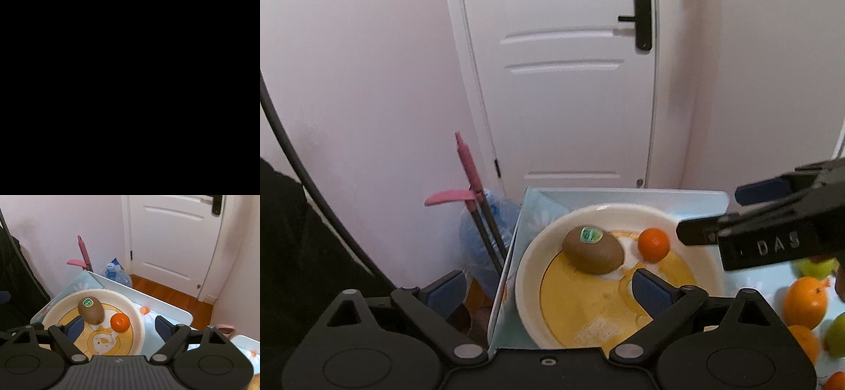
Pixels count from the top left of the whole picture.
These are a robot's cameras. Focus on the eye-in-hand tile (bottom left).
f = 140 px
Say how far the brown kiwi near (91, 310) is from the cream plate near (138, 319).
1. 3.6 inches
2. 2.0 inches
1
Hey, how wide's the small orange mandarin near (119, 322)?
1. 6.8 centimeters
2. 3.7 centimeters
2
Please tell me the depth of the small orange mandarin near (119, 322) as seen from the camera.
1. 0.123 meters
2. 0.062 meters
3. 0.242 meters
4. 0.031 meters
3
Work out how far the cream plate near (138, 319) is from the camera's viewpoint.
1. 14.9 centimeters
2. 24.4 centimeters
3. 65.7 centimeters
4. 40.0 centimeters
2
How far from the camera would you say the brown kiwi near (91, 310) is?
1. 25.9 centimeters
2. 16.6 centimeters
1
